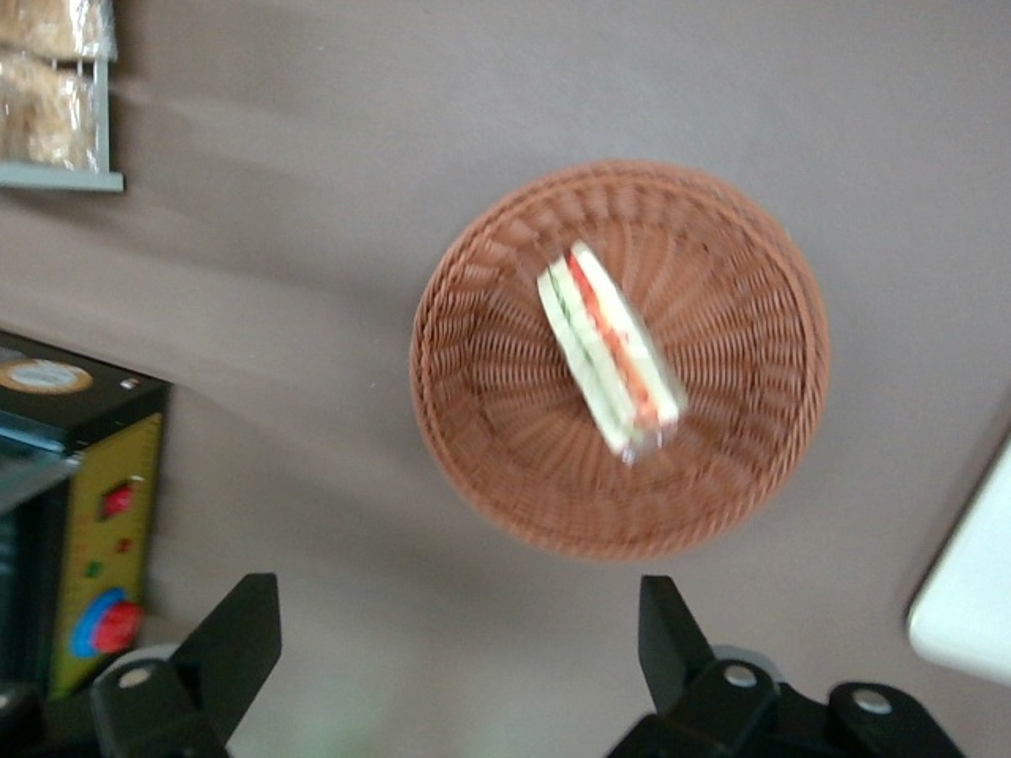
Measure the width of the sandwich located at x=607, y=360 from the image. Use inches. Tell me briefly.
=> For the sandwich located at x=607, y=360, the width is 2.1 in.
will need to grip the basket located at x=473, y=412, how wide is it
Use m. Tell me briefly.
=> Measured across, the basket located at x=473, y=412 comes to 0.294 m.
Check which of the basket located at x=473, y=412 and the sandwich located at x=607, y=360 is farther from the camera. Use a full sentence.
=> Checking the basket located at x=473, y=412 against the sandwich located at x=607, y=360, the farther from the camera turns out to be the basket.
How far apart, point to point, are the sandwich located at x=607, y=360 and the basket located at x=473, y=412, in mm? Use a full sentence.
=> The direct distance between the sandwich located at x=607, y=360 and the basket located at x=473, y=412 works out to 142 mm.
